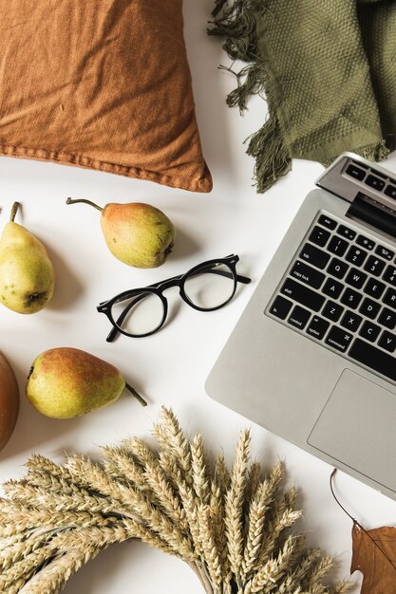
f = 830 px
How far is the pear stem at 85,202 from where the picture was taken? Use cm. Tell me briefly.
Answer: Its depth is about 76.3 cm.
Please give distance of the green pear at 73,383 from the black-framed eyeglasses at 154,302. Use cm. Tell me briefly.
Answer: Straight line: 10.9 cm.
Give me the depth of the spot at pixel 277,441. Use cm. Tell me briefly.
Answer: 76.2 cm or so.
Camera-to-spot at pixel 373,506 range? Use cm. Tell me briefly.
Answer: Somewhere near 76.1 cm.
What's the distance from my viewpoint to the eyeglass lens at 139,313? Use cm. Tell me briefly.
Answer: Close to 77.1 cm.
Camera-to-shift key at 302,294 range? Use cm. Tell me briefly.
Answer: 73.5 cm from the camera.
